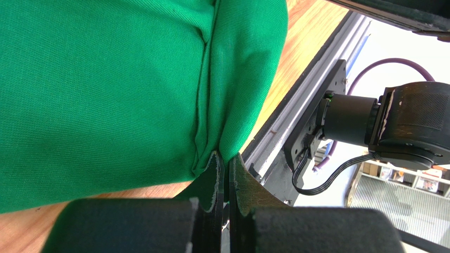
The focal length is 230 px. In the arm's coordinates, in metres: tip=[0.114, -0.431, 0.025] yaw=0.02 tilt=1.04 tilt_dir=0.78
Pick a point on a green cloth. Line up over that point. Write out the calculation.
Green cloth: at (136, 76)
Going straight down, the gripper lands at: (213, 153)
Gap right in the picture ≈ -0.051 m
Gap up in the picture ≈ 0.051 m
Picture right, in the arm's axes = (cos(yaw), sin(yaw)) = (cos(0.02), sin(0.02)) = (1.000, 0.020)
Picture up, in the arm's axes = (-sin(yaw), cos(yaw)) = (-0.020, 1.000)
Move = gap right · picture right + gap up · picture up = -0.051 · (1.000, 0.020) + 0.051 · (-0.020, 1.000) = (-0.052, 0.050) m
New position = tip + move = (0.114, -0.431) + (-0.052, 0.050) = (0.062, -0.381) m
Length of the move = √((-0.052)² + 0.050²) = 0.072 m
Lined up already (within 0.02 m)? 0.072 ≥ 0.02, so no
